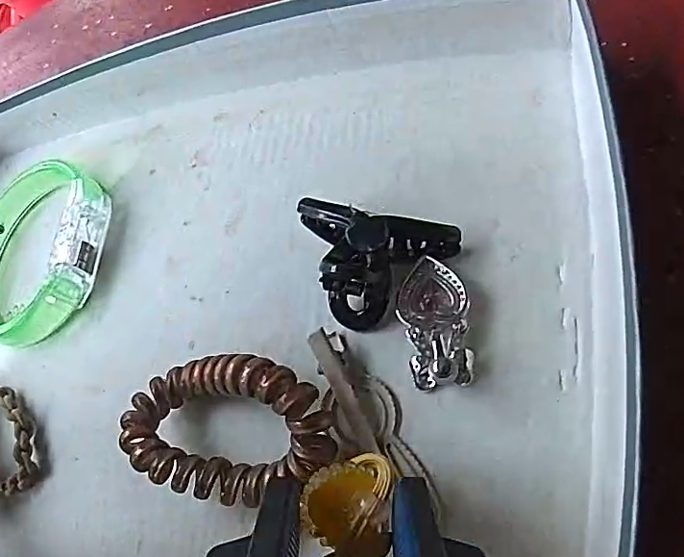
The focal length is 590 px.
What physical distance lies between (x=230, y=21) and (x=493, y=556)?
173 mm

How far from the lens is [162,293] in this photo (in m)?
0.184

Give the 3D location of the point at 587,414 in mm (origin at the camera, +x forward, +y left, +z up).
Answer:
(129, -58, -31)

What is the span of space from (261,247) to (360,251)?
41 mm

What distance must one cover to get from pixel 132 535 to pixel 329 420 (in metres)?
0.075

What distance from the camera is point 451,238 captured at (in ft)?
0.487

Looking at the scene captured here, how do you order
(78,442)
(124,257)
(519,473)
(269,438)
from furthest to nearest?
1. (124,257)
2. (78,442)
3. (269,438)
4. (519,473)

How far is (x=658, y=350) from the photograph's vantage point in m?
0.130

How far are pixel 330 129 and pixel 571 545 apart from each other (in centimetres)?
13.9

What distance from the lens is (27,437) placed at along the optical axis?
179 mm

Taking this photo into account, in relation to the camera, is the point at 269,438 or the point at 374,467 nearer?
the point at 374,467

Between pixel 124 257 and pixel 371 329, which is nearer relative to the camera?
pixel 371 329

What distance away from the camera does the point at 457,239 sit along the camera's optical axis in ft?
0.489

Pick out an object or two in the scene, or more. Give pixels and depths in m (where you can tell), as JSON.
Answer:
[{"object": "braided rope bracelet", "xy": [22, 434]}, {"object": "green clear bangle", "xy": [32, 261]}, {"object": "copper coil hair tie", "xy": [214, 434]}, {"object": "grey tray", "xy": [598, 155]}, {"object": "silver pendant", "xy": [435, 318], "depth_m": 0.144}]

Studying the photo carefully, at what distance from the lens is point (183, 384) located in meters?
0.156

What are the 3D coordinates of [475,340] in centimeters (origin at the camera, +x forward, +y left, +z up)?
(14.5, -3.3, -1.5)

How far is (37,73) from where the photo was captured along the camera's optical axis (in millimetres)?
288

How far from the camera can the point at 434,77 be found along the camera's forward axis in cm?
17.9
